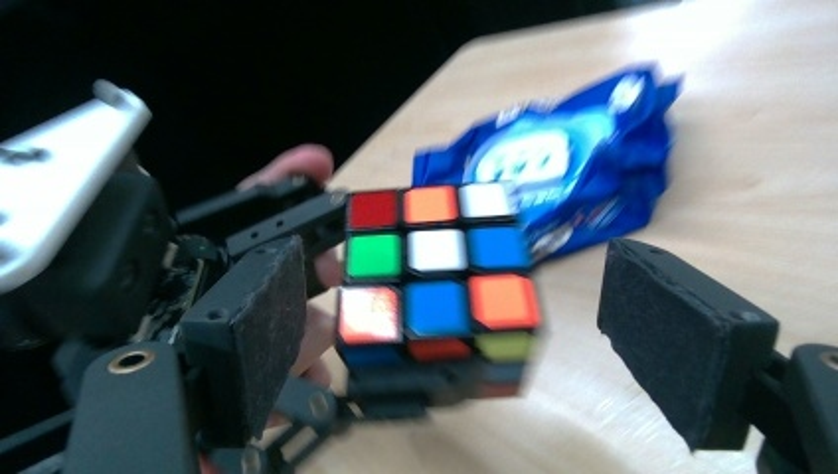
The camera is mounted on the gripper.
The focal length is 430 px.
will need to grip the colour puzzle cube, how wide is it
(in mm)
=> I'd say 54 millimeters.
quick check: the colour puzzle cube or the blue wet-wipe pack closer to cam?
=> The colour puzzle cube is nearer the lens.
